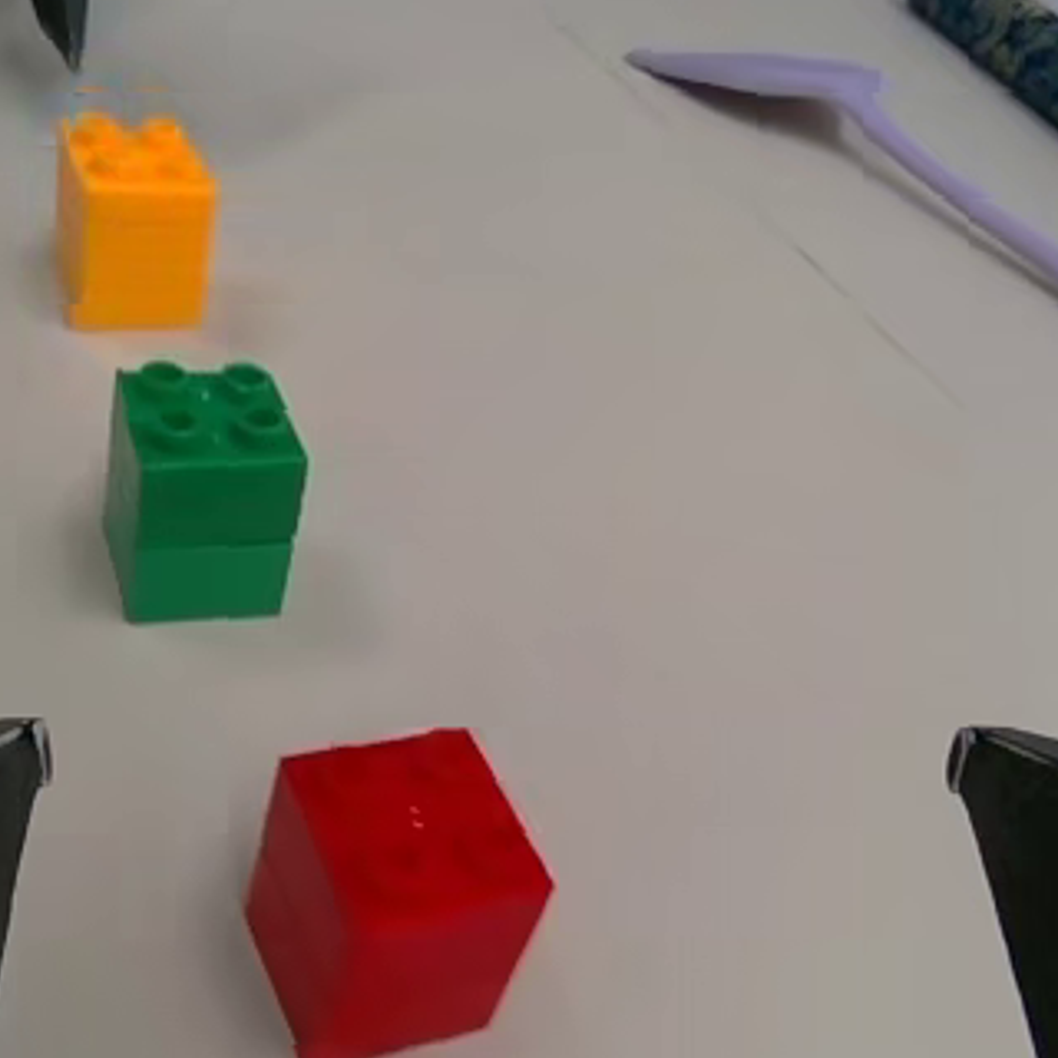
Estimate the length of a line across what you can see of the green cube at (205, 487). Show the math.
Actual size: about 4.8 cm
Edge pixels: (201, 619), (210, 368)
Size in pixels = sqrt((210 - 201)^2 + (619 - 368)^2) = 251 px
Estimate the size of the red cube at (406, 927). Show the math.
Actual size: about 4.6 cm
Edge pixels: (358, 744), (436, 1038)
Size in pixels = sqrt((436 - 358)^2 + (1038 - 744)^2) = 304 px
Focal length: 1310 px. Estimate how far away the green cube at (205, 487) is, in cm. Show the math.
Depth = focal length * actual size / size in pixels = 1310 * 4.8 / 251 = 25.1 cm
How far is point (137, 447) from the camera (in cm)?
23.0
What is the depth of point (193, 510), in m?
0.237
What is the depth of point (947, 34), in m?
0.752
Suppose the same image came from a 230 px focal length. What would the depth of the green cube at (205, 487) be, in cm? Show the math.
Depth = focal length * actual size / size in pixels = 230 * 4.8 / 251 = 4.4 cm
